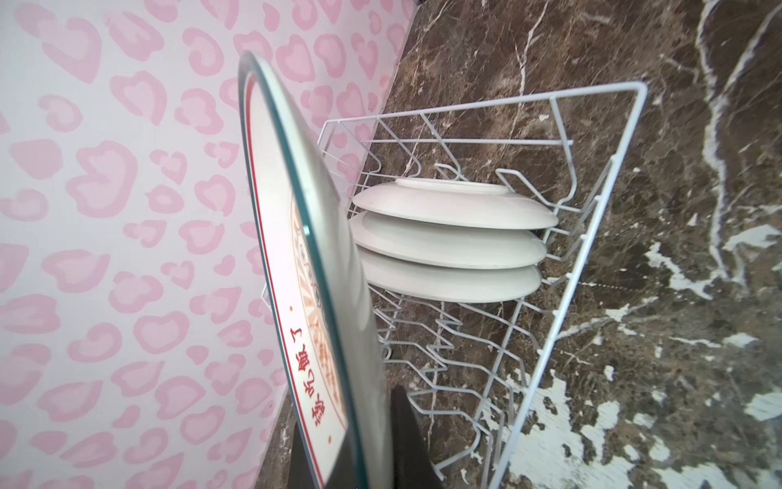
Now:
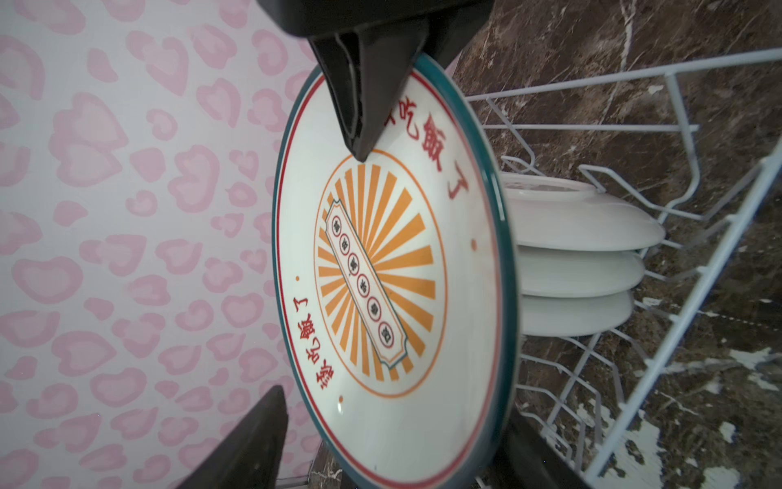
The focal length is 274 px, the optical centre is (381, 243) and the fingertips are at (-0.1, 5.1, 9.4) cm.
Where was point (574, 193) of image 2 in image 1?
[491, 188]
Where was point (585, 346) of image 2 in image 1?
[509, 322]
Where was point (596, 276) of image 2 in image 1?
[506, 252]
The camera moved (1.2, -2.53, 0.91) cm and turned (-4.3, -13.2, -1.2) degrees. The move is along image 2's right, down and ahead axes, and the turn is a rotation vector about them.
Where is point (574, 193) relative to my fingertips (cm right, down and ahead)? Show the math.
In image 1: (491, 188)
Lens distortion: small
Corrected for the turn = (491, 188) rotated by (4.3, 13.2, 1.2) degrees = (578, 160)
Parallax in y = 160 − 193 = -33 px
Pixels from centre = 160 − 243 = -83 px
Depth = (focal length × move down − pixels from centre × move ahead) ÷ parallax = (274 × (-2.53) − (-83) × 0.91) ÷ (-33) = (-693.22 − (-75.53)) ÷ (-33) = -617.69 ÷ (-33) = 18.7 cm
Right of the camera ≈ 13.3 cm
Down from the camera ≈ -3.2 cm
Offset = (right, down, depth) − fingertips = (13.3, -3.2, 18.7) − (-0.1, 5.1, 9.4) = (13.4, -8.3, 9.3) cm
Would the fingertips close on that exact spot? no
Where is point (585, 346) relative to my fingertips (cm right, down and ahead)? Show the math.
In image 1: (509, 322)
Lens distortion: small
Corrected for the turn = (509, 322) rotated by (4.3, 13.2, 1.2) degrees = (591, 314)
Parallax in y = 314 − 346 = -32 px
Pixels from centre = 314 − 243 = 71 px
Depth = (focal length × move down − pixels from centre × move ahead) ÷ parallax = (274 × (-2.53) − 71 × 0.91) ÷ (-32) = (-693.22 − 64.61) ÷ (-32) = -757.83 ÷ (-32) = 23.7 cm
Right of the camera ≈ 17.8 cm
Down from the camera ≈ 8.3 cm
Offset = (right, down, depth) − fingertips = (17.8, 8.3, 23.7) − (-0.1, 5.1, 9.4) = (17.9, 3.2, 14.3) cm
Would the fingertips close on that exact spot? no
